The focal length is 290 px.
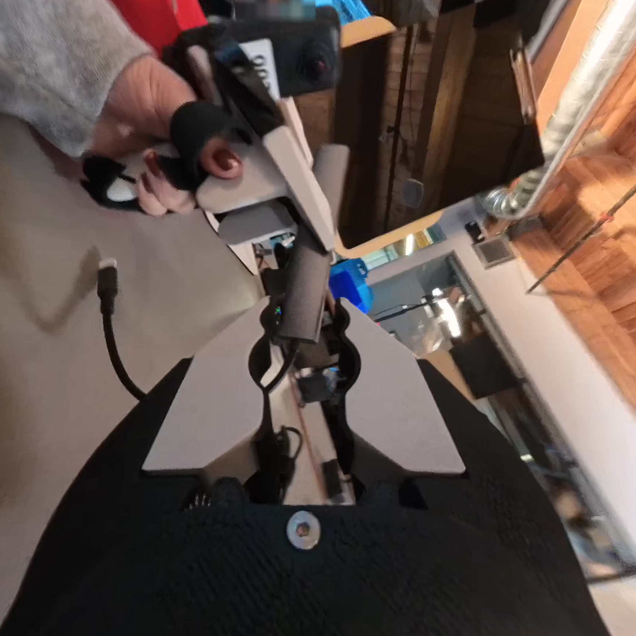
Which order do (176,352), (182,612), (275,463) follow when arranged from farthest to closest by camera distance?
(275,463) → (176,352) → (182,612)

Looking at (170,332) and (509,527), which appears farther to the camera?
(170,332)

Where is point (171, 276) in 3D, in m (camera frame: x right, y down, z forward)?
(-0.138, -0.038, 0.270)

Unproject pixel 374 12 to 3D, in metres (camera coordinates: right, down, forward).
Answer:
(0.856, -4.758, 4.800)

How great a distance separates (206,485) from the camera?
0.202ft

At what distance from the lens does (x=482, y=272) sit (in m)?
3.94

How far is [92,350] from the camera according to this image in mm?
160

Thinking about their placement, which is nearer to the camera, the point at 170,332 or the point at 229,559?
the point at 229,559

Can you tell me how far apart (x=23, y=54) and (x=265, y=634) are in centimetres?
23.9

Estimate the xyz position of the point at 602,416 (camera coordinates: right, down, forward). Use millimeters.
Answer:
(2946, 1039, 3169)

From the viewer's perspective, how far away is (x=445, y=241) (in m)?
4.20

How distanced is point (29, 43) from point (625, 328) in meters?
4.62

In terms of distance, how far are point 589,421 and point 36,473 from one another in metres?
4.38

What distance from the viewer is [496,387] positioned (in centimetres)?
144.5

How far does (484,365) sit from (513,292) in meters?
2.83

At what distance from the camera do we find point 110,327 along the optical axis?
166 millimetres

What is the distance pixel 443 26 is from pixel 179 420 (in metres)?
0.72

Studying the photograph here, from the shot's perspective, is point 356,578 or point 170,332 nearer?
point 356,578

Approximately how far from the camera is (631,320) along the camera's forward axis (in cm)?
317.9

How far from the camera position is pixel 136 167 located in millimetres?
179

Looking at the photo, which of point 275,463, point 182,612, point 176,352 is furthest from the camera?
point 275,463

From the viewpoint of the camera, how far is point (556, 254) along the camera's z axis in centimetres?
371.3

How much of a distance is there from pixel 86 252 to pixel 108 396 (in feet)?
0.31
